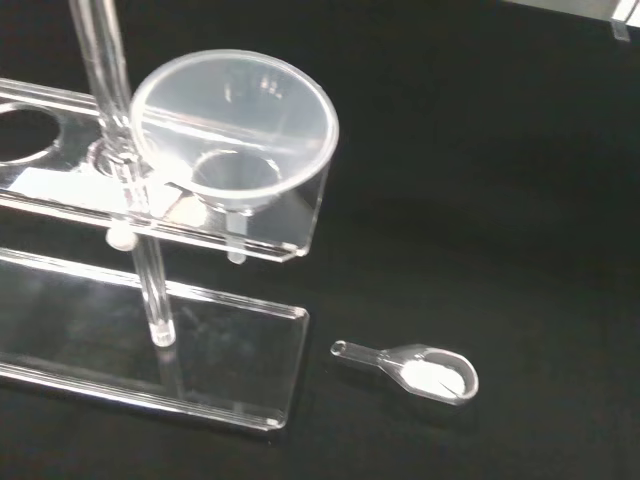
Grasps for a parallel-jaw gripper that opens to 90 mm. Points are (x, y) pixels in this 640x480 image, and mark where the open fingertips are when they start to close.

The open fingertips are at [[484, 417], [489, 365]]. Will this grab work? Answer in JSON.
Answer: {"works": false, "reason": "misses"}

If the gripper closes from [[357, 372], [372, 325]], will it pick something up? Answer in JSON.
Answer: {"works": false, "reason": "misses"}

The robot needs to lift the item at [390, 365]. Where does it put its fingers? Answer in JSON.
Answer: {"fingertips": [[409, 407], [451, 334]]}

